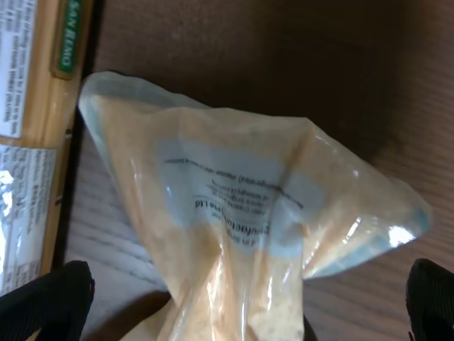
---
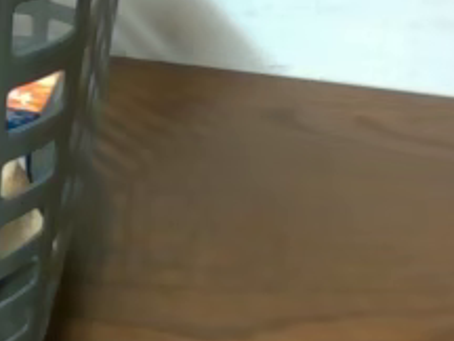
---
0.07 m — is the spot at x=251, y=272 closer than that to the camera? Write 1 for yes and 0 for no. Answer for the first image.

0

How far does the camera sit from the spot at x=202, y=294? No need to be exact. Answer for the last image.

0.37 m

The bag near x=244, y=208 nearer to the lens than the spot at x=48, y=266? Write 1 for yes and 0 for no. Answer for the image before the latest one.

1

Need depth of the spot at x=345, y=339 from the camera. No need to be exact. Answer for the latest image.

0.35 m

